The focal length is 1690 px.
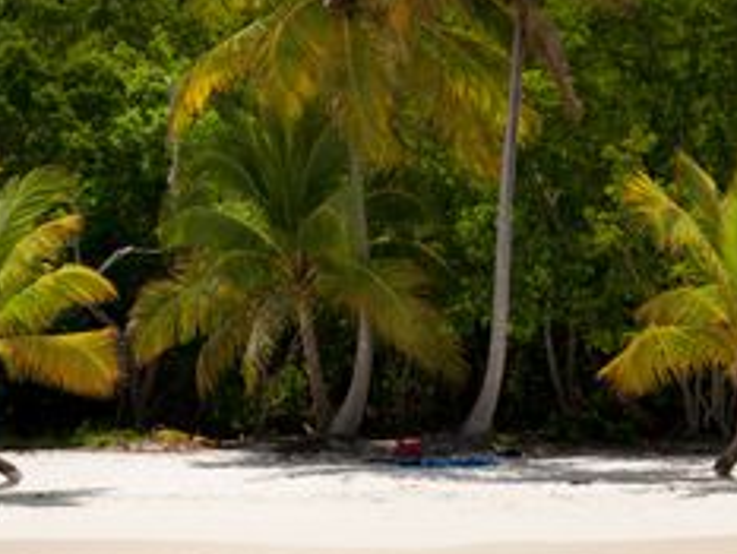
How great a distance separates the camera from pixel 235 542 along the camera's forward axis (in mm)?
12318

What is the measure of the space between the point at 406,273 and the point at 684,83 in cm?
455

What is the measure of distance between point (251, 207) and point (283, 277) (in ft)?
2.99

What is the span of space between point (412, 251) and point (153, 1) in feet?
28.3

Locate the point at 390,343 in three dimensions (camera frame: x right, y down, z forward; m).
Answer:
(0.27, 0.86, 22.06)

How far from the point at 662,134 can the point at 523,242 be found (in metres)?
2.26

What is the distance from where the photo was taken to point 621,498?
15.3 m

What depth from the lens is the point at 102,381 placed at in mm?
15301

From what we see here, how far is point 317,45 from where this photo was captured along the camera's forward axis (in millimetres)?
19270

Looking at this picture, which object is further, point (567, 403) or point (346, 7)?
point (567, 403)

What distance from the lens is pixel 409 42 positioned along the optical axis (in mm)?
19466

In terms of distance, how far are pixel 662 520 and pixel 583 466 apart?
16.8 feet

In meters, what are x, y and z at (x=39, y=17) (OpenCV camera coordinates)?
(-4.86, -3.85, 24.67)

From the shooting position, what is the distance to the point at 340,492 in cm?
1579

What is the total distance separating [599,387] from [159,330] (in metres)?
6.85

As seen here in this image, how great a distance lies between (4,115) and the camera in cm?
2303

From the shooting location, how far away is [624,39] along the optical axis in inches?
867

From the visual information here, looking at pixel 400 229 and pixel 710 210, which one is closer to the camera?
pixel 710 210

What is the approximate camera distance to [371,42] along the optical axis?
19.4m

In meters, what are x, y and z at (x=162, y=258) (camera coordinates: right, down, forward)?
(-2.91, -0.27, 23.77)
